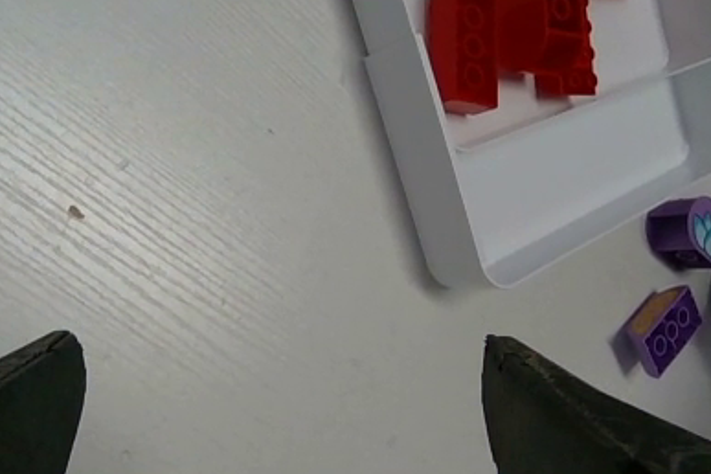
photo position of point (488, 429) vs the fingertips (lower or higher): Lower
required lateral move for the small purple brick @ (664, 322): Right
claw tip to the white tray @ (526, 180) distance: 32.5 centimeters
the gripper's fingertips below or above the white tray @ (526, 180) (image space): Below
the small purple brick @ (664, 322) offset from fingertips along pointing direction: 19.4 centimeters
